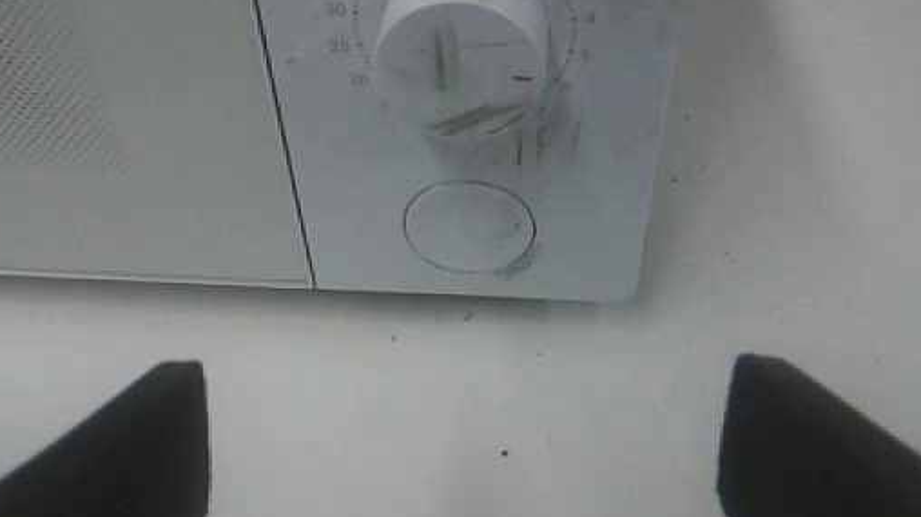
Horizontal direction for moving the microwave at 260,37 to the round button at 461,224? (left/right)
=> Right.
Would the gripper miss the timer knob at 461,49 by more than 0.013 metres if it went straight ahead? Reply YES or NO.
=> YES.
Should the gripper go up or down in the frame to approach the microwave at 260,37?
=> Up.
